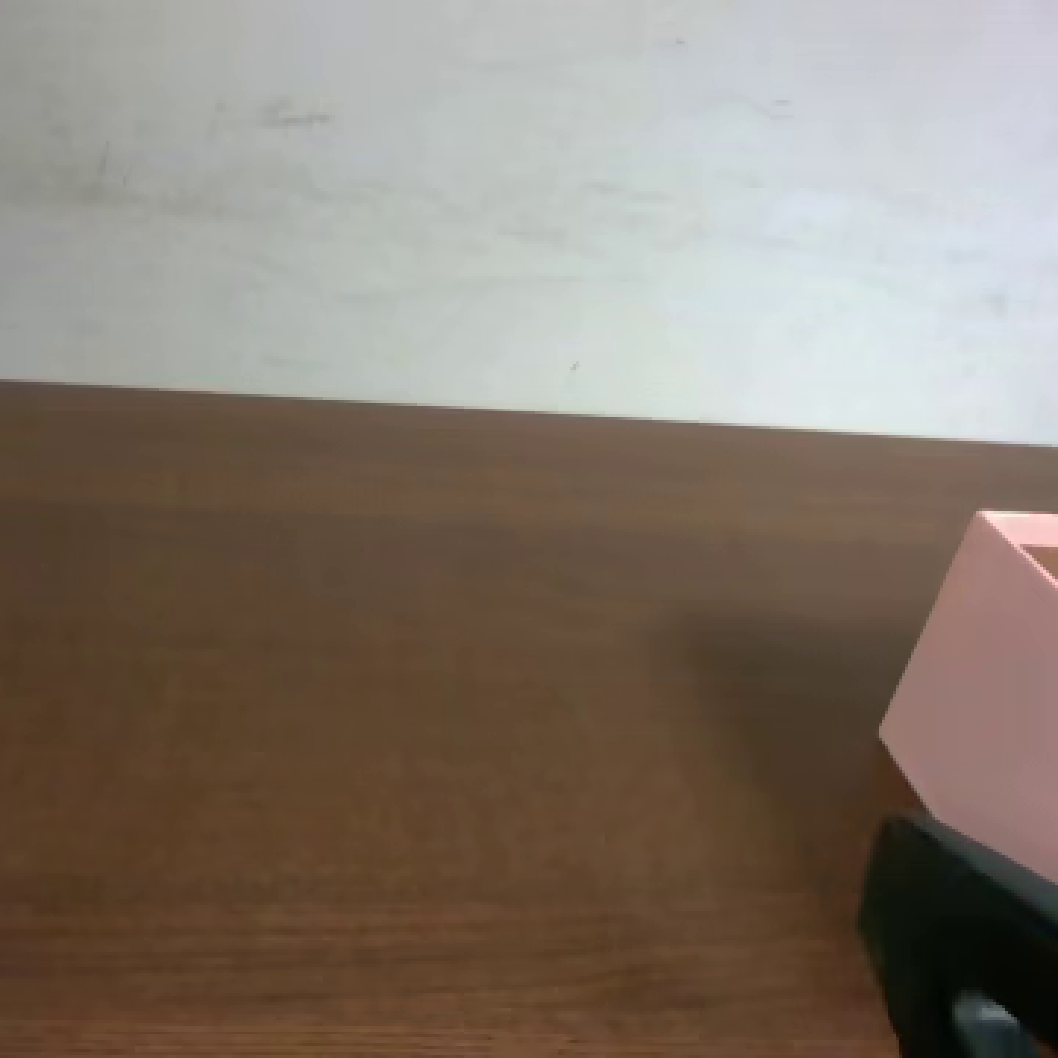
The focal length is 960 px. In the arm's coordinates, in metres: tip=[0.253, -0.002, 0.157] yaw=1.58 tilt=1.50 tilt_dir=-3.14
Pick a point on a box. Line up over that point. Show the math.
Box: at (1053, 747)
Where the gripper would land: below the picture
Gap right in the picture ≈ 0.203 m
Gap up in the picture ≈ 0.152 m
Picture right, in the arm's axes = (cos(yaw), sin(yaw)) = (cos(1.58), sin(1.58)) = (-0.009, 1.000)
Picture up, in the arm's axes = (-sin(yaw), cos(yaw)) = (-1.000, -0.009)
Move = gap right × picture right + gap up × picture up = 0.203 × (-0.009, 1.000) + 0.152 × (-1.000, -0.009) = (-0.154, 0.202) m
Target = tip + move = (0.253, -0.002) + (-0.154, 0.202) = (0.099, 0.200) m
Length of the move = √((-0.154)² + 0.202²) = 0.254 m
Lined up before the move (within 0.02 m)? 0.254 ≥ 0.02, so no
